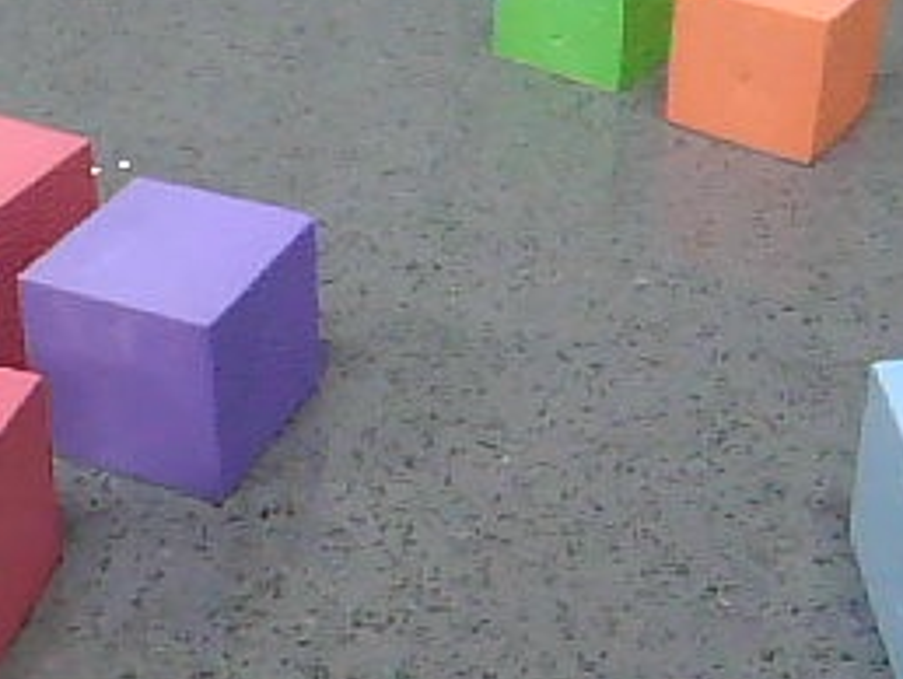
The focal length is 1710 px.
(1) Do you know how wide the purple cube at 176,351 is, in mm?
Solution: 92 millimeters
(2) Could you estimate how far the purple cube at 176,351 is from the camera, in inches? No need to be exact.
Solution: 18 inches
